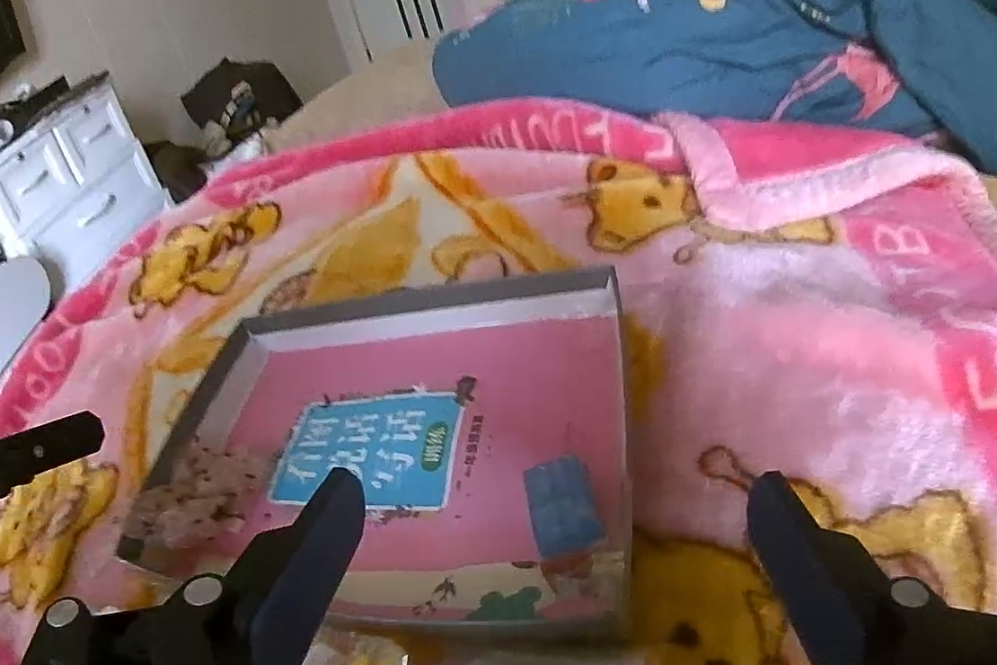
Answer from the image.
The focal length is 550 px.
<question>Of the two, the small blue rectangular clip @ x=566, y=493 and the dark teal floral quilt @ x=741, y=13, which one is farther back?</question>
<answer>The dark teal floral quilt</answer>
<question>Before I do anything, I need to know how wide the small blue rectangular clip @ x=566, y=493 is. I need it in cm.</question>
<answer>About 3.1 centimeters</answer>
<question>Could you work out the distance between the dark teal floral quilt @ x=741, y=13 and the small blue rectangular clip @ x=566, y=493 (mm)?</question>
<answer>About 472 millimeters</answer>
